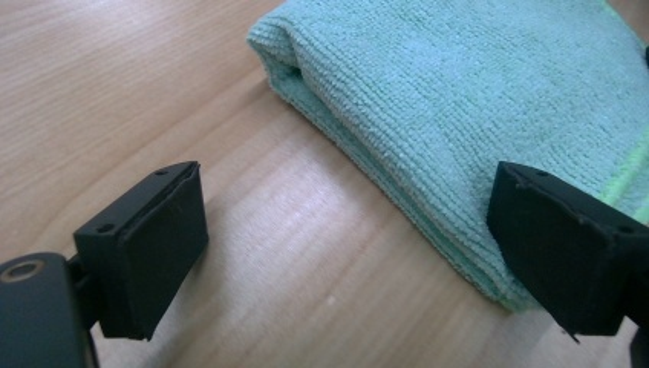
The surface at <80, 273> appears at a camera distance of 0.061 meters.
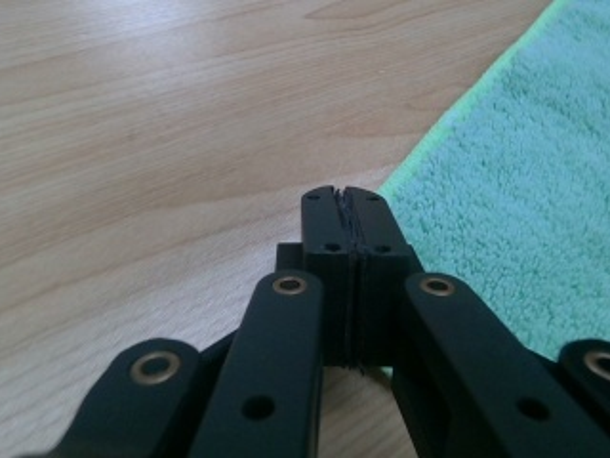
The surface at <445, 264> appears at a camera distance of 0.107 meters.
